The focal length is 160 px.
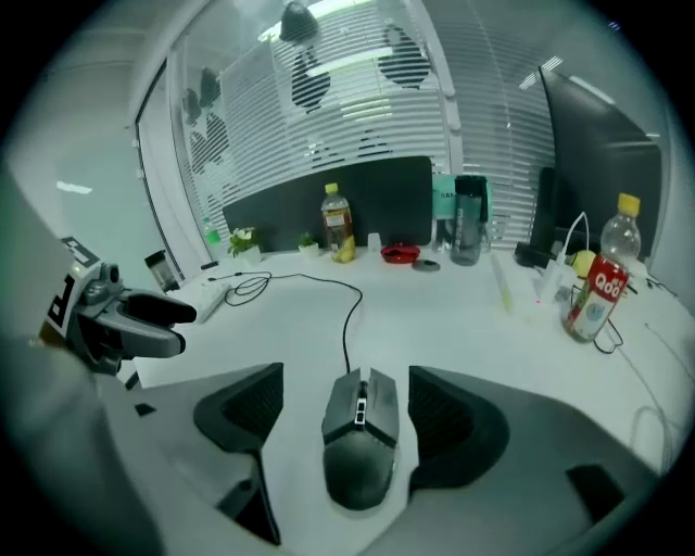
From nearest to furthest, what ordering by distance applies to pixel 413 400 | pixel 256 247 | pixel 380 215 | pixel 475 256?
pixel 413 400, pixel 475 256, pixel 380 215, pixel 256 247

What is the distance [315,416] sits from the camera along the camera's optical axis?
138mm

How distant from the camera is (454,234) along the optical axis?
12.78 inches

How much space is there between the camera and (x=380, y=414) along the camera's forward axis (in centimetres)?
11.6

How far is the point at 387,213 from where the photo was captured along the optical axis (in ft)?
1.35

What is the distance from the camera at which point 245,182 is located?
55.4 centimetres

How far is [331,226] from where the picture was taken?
0.39m

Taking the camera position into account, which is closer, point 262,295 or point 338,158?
point 262,295

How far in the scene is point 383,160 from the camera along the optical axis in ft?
1.12

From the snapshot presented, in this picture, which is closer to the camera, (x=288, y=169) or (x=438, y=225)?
(x=438, y=225)

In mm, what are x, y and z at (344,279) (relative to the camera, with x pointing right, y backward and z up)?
(-4, -368, 8)

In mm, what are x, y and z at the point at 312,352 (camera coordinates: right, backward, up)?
(-47, -211, -94)

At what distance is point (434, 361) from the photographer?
0.17 m

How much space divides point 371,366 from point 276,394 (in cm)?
13.2

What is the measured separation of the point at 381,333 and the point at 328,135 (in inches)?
21.88

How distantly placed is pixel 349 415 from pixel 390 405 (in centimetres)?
3.8

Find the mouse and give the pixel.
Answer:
[361,450]

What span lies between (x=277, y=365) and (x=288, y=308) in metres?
0.23
